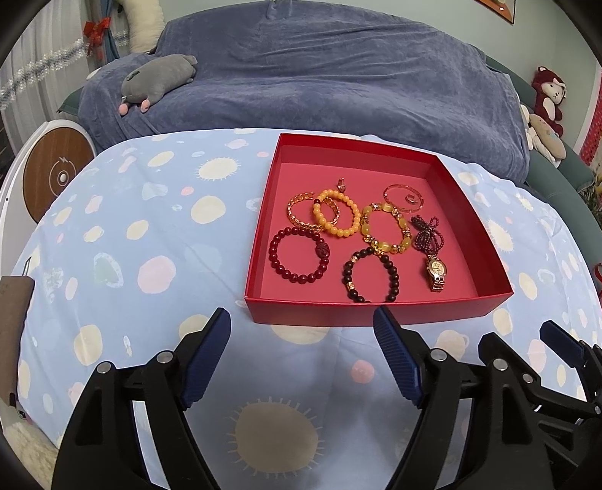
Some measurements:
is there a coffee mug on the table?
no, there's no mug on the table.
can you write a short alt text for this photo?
a robot gripper faces a table where beaded bracelets and other jewellery lie in an open red box.
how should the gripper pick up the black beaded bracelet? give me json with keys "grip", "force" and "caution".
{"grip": "pinch one side of the bead loop from above", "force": "gentle", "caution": "don't stretch the loop or snag the jewellery next to it"}
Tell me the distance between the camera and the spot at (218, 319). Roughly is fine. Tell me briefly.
The camera is 9 cm from the spot at (218, 319).
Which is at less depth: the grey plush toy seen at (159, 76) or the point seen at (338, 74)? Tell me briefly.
The grey plush toy.
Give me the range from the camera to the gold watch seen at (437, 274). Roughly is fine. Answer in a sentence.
The camera is 21 cm from the gold watch seen at (437, 274).
